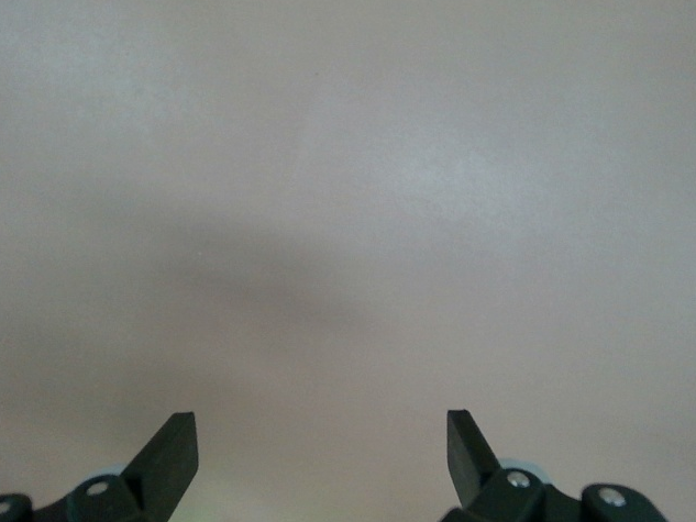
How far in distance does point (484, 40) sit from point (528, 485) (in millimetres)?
533

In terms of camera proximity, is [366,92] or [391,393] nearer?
[366,92]

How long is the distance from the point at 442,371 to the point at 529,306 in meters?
0.143

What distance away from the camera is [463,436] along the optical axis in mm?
127

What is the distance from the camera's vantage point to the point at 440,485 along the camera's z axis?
59.3 cm

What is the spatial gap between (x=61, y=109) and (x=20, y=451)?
0.494m

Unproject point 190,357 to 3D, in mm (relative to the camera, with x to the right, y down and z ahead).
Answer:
(-217, 134, 587)

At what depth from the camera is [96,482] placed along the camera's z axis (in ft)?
0.346

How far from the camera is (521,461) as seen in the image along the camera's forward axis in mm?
581

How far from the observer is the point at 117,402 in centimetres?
60.3

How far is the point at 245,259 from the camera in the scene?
56.4 centimetres

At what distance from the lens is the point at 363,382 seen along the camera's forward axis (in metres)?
0.578

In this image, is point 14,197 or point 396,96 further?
point 14,197

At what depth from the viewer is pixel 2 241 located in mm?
579

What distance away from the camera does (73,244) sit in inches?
22.61

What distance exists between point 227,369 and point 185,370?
6.0 cm

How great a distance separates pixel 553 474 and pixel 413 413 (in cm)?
21.2

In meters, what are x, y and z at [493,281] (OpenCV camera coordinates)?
(0.188, 0.027, 0.549)

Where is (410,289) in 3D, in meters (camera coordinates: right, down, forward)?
(0.082, 0.037, 0.557)

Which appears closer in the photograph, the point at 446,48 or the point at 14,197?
the point at 446,48

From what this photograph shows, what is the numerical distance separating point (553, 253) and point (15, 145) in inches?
28.18
